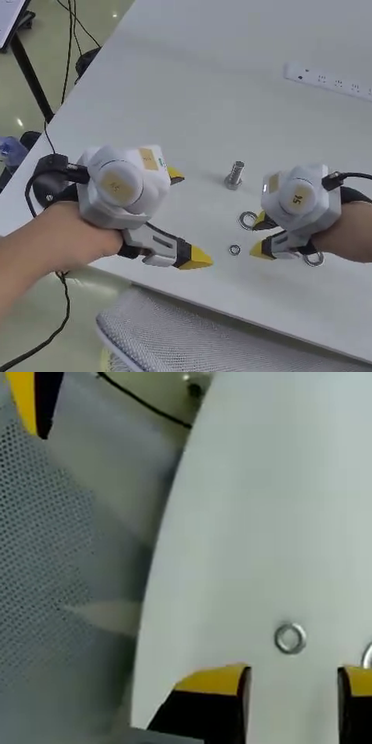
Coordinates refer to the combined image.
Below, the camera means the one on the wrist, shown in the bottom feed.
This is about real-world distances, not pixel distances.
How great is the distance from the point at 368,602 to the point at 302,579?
43mm

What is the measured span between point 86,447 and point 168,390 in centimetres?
144.5

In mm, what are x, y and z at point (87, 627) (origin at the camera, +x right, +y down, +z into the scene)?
(-71, 47, 192)

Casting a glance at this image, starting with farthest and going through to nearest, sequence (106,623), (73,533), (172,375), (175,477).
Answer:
(172,375) > (175,477) > (106,623) > (73,533)

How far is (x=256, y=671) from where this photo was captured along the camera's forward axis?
160 millimetres

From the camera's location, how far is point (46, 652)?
169mm

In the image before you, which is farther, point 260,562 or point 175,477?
point 175,477

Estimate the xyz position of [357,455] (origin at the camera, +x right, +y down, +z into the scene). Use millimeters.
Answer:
(122, -77, 178)

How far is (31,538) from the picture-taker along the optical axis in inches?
6.23

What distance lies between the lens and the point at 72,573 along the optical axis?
0.18 metres

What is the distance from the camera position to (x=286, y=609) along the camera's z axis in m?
0.17

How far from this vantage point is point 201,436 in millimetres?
235

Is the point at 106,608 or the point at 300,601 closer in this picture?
the point at 300,601

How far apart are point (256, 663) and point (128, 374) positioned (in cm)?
197.3

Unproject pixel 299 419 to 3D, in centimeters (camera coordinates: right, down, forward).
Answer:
(8.7, -11.4, 20.6)

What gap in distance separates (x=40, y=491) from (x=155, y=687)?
0.14 metres

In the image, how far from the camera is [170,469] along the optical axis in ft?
0.79

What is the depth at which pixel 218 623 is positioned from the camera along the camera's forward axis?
17.8cm

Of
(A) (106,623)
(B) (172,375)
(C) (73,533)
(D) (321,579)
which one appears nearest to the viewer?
(D) (321,579)

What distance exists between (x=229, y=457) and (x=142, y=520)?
8.3 cm

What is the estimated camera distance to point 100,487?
0.649ft

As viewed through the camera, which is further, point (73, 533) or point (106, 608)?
point (106, 608)

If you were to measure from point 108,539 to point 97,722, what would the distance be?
13.8cm
